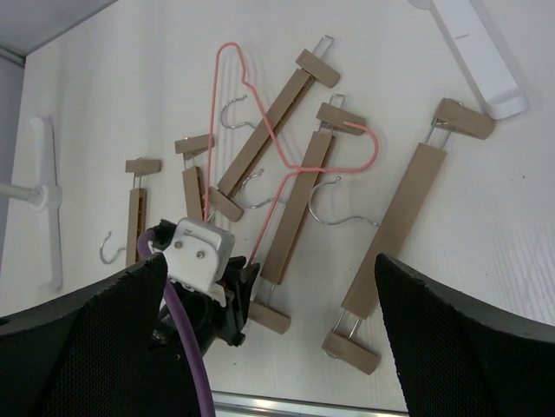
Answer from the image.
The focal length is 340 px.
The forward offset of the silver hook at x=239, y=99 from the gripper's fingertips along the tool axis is three hundred fifty-four millimetres.
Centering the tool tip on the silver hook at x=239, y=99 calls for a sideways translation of forty-nine millimetres to the left.
